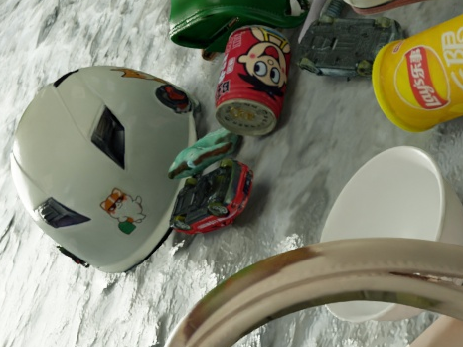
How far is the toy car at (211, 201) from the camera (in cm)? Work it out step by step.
Edge pixels: (170, 223), (253, 177)
True size ≈ 9.0 cm
Size in pixels = √((253 − 170)² + (223 − 177)²) = 95 px
Focal length ≈ 910 px
Distance = focal length × true size / size in pixels = 910 × 9.0 / 95 = 86.2 cm
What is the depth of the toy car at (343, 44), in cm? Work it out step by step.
Edge pixels: (301, 38), (403, 38)
True size ≈ 9.1 cm
Size in pixels = 403 − 301 = 102 px
Distance = focal length × true size / size in pixels = 910 × 9.1 / 102 = 81.2 cm
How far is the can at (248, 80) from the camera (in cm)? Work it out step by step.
Edge pixels: (265, 27), (240, 135)
True size ≈ 10.9 cm
Size in pixels = √((265 − 240)² + (135 − 27)²) = 111 px
Distance = focal length × true size / size in pixels = 910 × 10.9 / 111 = 89.4 cm
